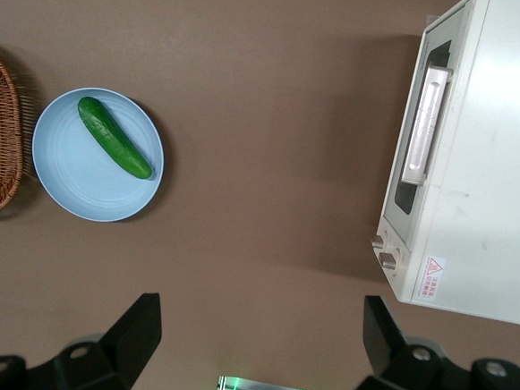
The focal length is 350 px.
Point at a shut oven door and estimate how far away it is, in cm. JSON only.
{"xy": [420, 132], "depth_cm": 38.8}
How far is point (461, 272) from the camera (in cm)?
39.6
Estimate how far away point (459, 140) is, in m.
0.37
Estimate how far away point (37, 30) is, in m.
0.57
